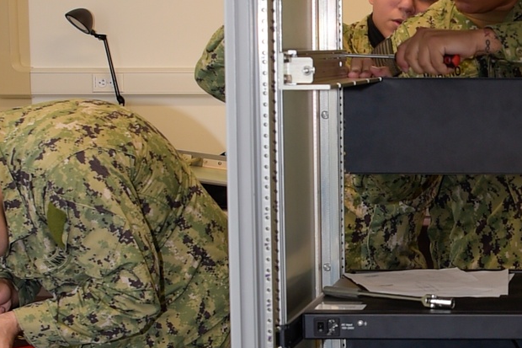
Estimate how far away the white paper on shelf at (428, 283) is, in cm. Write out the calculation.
Edges: (353, 283), (512, 277)
Physical size ~ 25.4 cm
Size in pixels = sqrt((512 - 353)**2 + (283 - 277)**2) = 159 px
Focal length ~ 1190 px
Depth = focal length * physical size / size in pixels = 1190 * 25.4 / 159 = 190.1 cm
